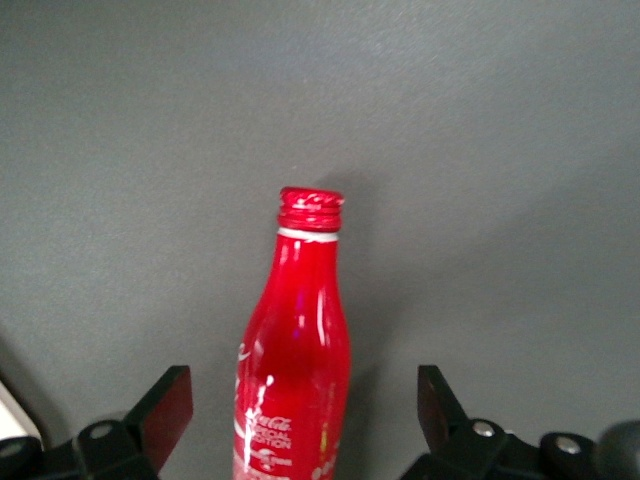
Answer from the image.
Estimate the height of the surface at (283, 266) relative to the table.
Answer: Measured up from the table, the surface at (283, 266) is at 3.7 centimeters.
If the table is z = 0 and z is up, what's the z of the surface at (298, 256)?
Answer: Relative to the table, the height of the surface at (298, 256) is 3.9 centimeters.
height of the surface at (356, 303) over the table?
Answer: Relative to the table, the height of the surface at (356, 303) is 0.0 centimeters.
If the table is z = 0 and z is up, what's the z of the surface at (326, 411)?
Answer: Relative to the table, the height of the surface at (326, 411) is 4.5 centimeters.
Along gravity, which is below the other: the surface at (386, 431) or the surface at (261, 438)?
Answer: The one that's lower is the surface at (386, 431).
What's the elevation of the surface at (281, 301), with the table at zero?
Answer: Measured up from the table, the surface at (281, 301) is at 4.1 centimeters.
